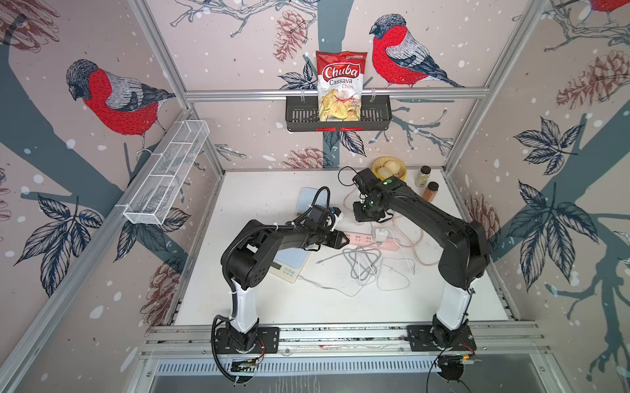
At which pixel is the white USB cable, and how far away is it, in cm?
(378, 277), 87.1 cm
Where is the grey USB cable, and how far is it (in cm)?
(367, 258), 92.0 cm
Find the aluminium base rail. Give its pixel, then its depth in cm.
(493, 337), 76.1 cm
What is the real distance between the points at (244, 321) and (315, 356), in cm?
27.3
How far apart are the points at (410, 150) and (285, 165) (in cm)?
65.5
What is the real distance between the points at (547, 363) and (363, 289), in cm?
57.2
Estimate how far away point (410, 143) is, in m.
1.19
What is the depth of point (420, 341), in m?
0.74
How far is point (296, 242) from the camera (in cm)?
67.5
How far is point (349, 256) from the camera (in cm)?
92.5
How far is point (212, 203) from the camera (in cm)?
117.1
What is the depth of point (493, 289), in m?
0.85
